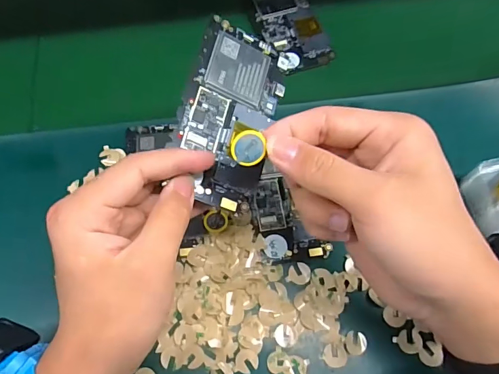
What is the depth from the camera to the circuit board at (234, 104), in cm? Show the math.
Edge pixels: (249, 35), (202, 205)
Real span parallel to the image plane: about 11.8 cm
Span in pixels = sqrt((249 - 202)^2 + (205 - 35)^2) = 176 px
Focal length: about 410 px
Distance = focal length * real span / span in pixels = 410 * 11.8 / 176 = 27.5 cm
